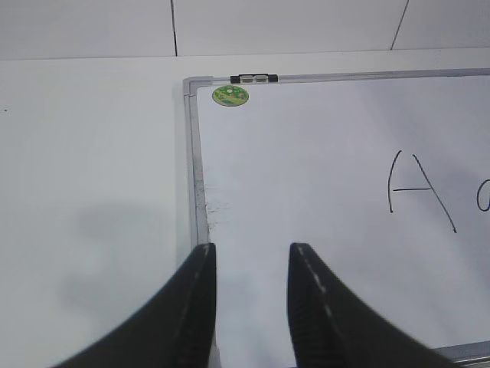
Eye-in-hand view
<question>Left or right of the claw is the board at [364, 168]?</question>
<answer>I'd say right.</answer>
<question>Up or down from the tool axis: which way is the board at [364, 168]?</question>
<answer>You'd move down.</answer>
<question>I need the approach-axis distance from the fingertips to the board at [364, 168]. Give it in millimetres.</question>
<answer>345 millimetres.</answer>
